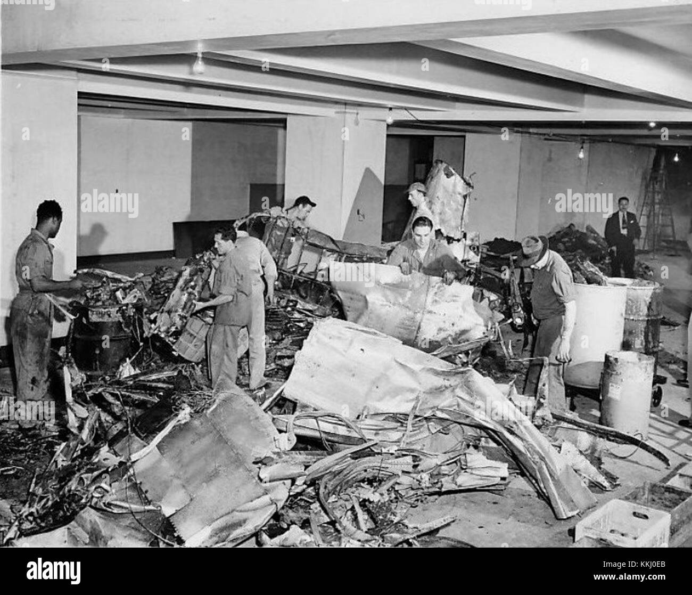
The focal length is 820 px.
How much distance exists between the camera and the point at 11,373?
1011 cm

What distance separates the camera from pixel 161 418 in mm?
5906

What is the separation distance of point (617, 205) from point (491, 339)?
18107 mm

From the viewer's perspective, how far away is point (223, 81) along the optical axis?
35.1 feet

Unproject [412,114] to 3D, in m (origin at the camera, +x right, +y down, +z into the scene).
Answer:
(1.23, -3.40, 15.20)

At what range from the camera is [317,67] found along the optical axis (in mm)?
8781

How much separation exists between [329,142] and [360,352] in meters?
10.1

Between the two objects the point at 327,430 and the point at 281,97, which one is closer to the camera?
the point at 327,430

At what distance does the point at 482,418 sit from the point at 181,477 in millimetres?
2416

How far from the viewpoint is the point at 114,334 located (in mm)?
9289

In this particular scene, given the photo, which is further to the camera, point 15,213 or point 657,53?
point 15,213

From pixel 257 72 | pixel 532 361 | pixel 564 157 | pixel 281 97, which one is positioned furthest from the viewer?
pixel 564 157

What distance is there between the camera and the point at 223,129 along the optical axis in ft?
74.8

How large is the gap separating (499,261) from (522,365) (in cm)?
379

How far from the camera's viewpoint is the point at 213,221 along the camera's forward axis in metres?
22.6

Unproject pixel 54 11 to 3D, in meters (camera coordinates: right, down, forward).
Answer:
(-2.70, -2.65, 7.60)

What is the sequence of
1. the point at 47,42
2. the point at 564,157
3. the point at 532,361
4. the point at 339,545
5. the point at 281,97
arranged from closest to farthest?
1. the point at 339,545
2. the point at 47,42
3. the point at 532,361
4. the point at 281,97
5. the point at 564,157

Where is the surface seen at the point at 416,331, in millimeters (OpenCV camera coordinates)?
(697, 332, 8102)

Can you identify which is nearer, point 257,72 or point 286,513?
point 286,513

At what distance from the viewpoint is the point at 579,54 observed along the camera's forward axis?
7559mm

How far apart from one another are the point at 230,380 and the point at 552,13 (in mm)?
5039

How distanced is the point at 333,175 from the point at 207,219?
714 cm

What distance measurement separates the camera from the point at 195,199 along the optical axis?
72.9 ft
